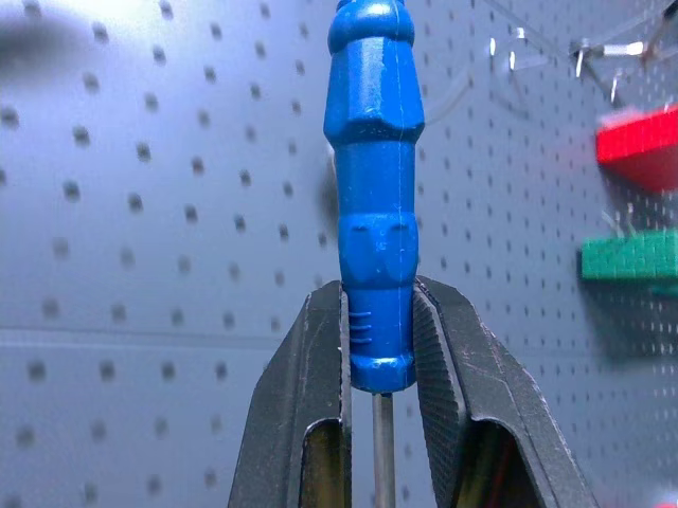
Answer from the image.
Prompt: How far away does the small blue-handled screwdriver at pixel (375, 201) sit from the point where this was shot?
Response: Estimated at 3.6 inches.

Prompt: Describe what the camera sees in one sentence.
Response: A dark two-fingered gripper holds a blue-handled screwdriver in front of a grey pegboard, with a red item and a green item blurred at the right.

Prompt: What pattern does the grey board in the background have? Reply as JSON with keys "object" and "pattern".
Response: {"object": "grey board", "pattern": "regular grid of small holes"}

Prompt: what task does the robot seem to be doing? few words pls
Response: Taking or hanging a screwdriver at a pegboard

